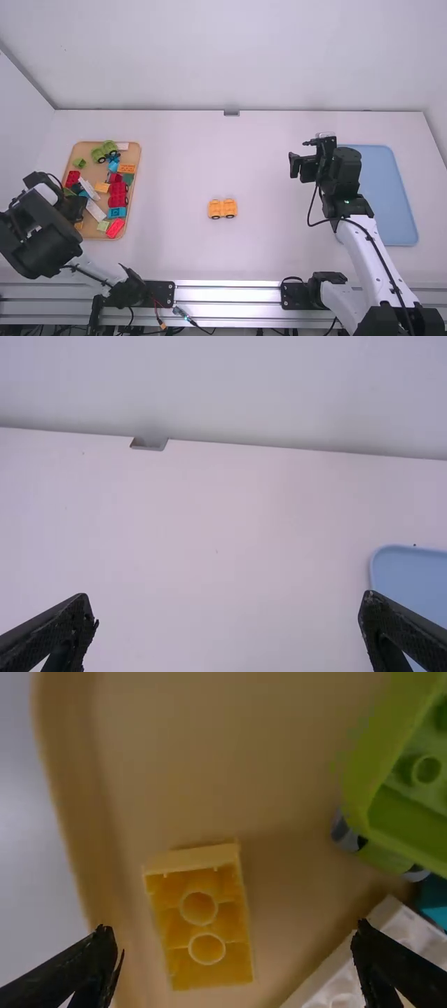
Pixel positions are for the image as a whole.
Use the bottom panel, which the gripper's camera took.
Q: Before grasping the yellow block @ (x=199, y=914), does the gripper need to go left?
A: yes
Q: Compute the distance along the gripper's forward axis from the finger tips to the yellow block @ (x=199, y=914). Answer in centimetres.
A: 0.9 centimetres
